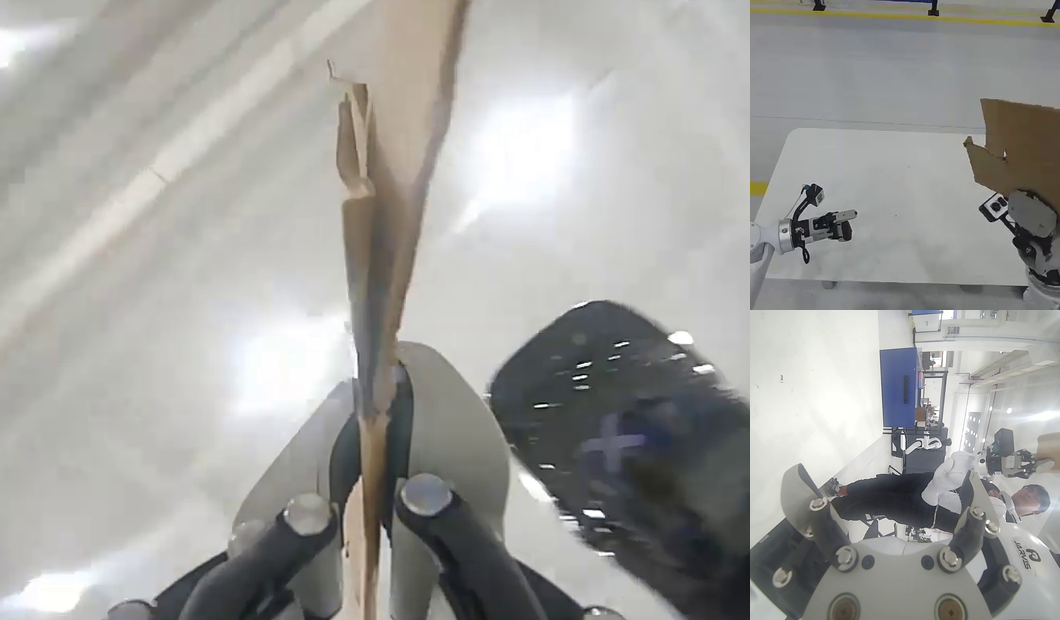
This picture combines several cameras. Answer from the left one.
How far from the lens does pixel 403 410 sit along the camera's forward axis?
0.103 meters

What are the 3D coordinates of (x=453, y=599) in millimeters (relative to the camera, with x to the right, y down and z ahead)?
(13, 43, 71)

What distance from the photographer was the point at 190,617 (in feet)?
0.202

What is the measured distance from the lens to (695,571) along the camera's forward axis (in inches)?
11.14

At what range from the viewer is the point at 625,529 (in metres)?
0.312

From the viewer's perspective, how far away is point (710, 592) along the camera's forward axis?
27.9 cm

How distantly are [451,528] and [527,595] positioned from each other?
1.5cm

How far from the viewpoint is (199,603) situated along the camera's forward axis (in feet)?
0.209

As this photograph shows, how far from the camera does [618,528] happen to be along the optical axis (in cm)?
31.5

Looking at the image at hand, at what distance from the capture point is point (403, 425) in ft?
0.329

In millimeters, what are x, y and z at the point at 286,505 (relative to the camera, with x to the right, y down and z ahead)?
(-14, 32, 80)

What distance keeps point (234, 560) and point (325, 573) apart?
0.016 metres

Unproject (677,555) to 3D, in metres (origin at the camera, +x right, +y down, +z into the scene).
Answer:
(0.188, 0.147, 0.288)

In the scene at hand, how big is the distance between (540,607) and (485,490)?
0.088 ft

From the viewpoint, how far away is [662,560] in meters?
0.294

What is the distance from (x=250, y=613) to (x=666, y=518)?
12.57 inches
